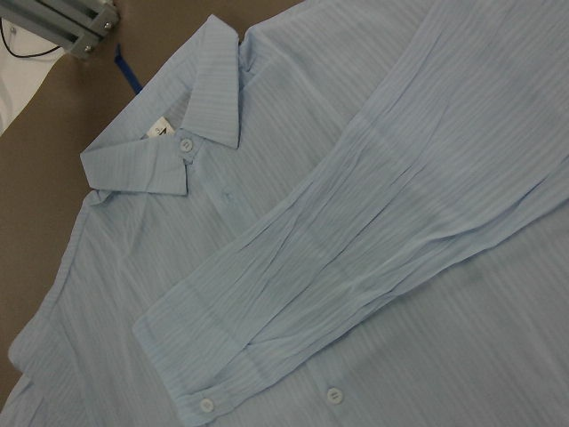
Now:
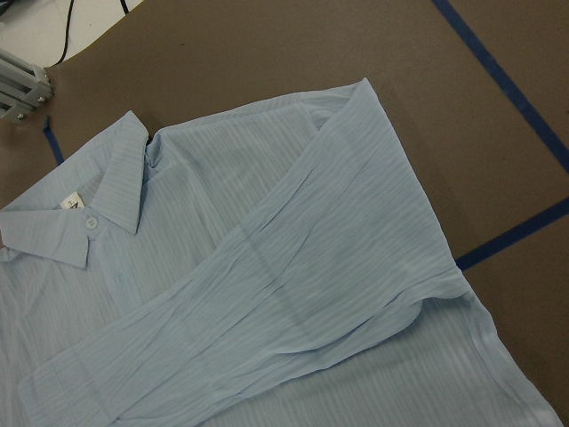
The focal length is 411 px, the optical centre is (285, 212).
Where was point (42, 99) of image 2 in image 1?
[108, 25]
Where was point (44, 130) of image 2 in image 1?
[116, 59]
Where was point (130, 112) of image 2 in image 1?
[212, 16]
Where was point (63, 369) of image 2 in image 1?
[179, 302]
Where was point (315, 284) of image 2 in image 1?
[465, 157]
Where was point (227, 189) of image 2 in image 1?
[337, 77]
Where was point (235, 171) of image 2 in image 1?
[344, 55]
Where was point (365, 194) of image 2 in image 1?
[516, 43]
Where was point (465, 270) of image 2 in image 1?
out of view
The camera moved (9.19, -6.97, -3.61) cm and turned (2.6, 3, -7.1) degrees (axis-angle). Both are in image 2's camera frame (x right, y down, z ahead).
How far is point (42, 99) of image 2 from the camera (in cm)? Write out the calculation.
Match in image 1: (108, 25)
Lens distortion: small
With the camera's turn undone = (108, 25) rotated by (-2.6, -3, 7.1) degrees = (110, 22)
Disparity in y = 22 - 99 = -77 px
Pixels from centre = 22 - 212 = -190 px
Depth = (focal length * move down - pixels from centre * move ahead) / disparity = (411 * (-6.97) - (-190) * (-3.61)) / (-77) = (-2864.67 - 685.9) / (-77) = -3550.57 / (-77) = 46.1 cm
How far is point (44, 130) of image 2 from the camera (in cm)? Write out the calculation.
Match in image 1: (116, 59)
Lens distortion: small
With the camera's turn undone = (116, 59) rotated by (-2.6, -3, 7.1) degrees = (113, 56)
Disparity in y = 56 - 130 = -74 px
Pixels from centre = 56 - 212 = -156 px
Depth = (focal length * move down - pixels from centre * move ahead) / disparity = (411 * (-6.97) - (-156) * (-3.61)) / (-74) = (-2864.67 - 563.16) / (-74) = -3427.83 / (-74) = 46.3 cm
